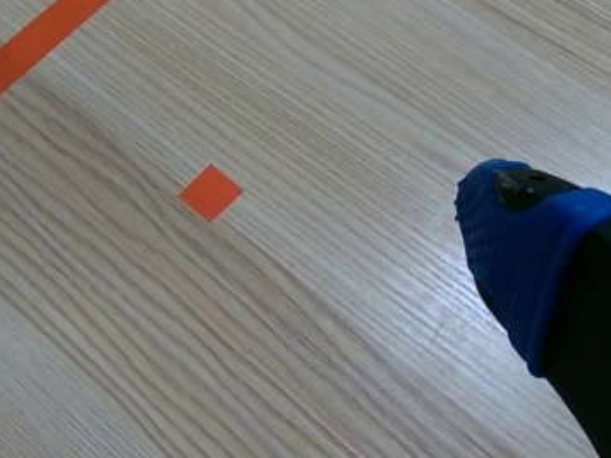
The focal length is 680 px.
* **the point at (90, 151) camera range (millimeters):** 290
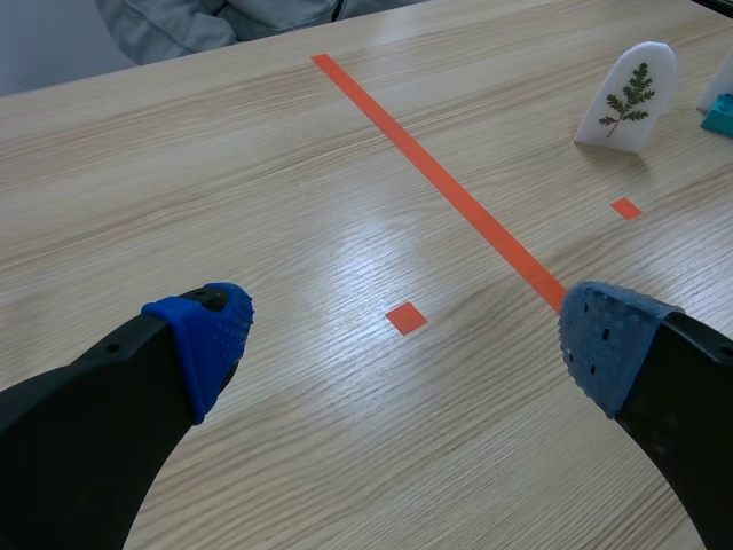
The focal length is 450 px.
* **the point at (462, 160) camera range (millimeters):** 371
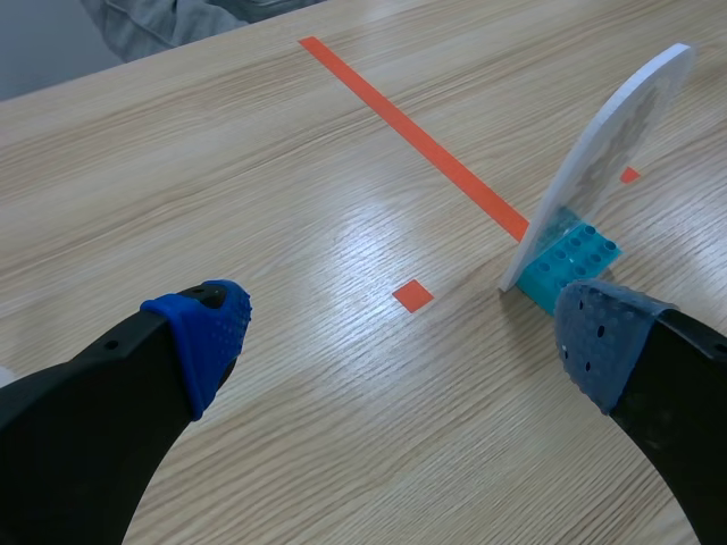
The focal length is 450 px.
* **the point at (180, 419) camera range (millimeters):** 94
